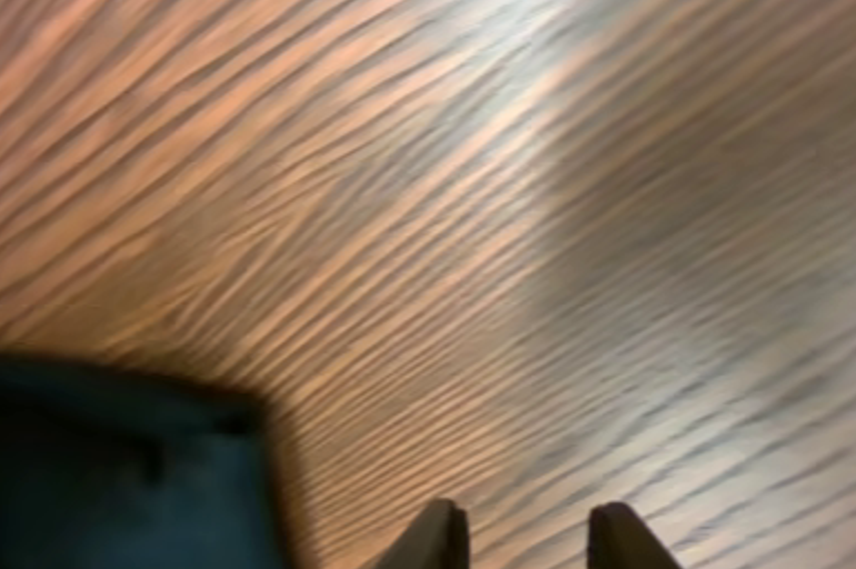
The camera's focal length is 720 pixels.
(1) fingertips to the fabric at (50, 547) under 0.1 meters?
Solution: No
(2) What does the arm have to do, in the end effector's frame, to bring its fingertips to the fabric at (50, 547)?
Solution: Left: 0.161 meters, down: 0.113 meters, forward: 0.108 meters
